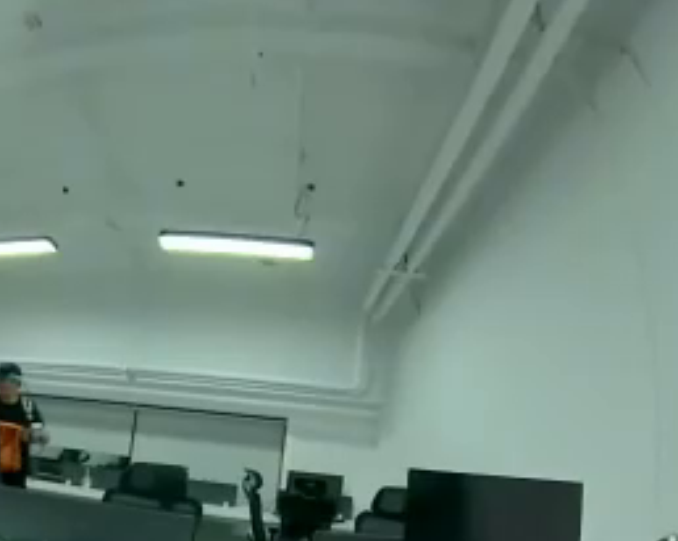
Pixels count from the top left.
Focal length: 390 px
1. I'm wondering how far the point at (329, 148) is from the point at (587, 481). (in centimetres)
About 263cm.
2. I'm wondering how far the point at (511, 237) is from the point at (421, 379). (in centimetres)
About 148cm.
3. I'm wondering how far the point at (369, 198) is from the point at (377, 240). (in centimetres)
About 55cm.
